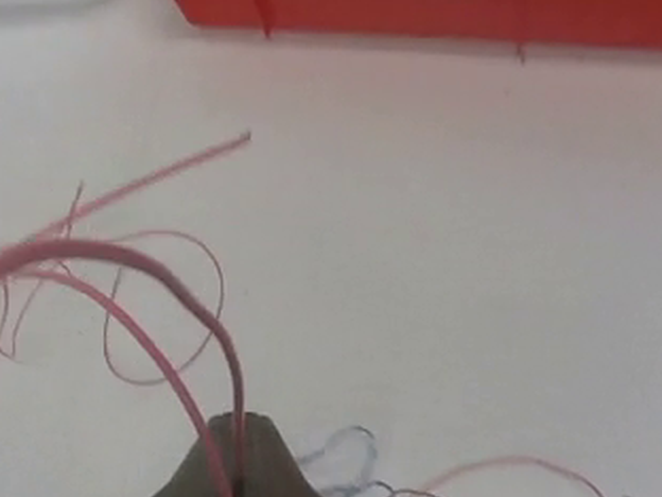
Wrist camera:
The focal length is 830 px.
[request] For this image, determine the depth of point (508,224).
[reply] 45.5 centimetres
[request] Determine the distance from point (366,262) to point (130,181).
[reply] 15.6 centimetres
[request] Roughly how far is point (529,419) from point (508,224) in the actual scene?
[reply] 10.6 centimetres
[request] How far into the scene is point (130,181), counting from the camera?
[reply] 50.5 centimetres
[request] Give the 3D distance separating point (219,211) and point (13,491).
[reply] 19.7 centimetres
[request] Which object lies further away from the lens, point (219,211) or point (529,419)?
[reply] point (219,211)
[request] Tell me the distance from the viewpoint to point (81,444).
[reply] 44.2 centimetres
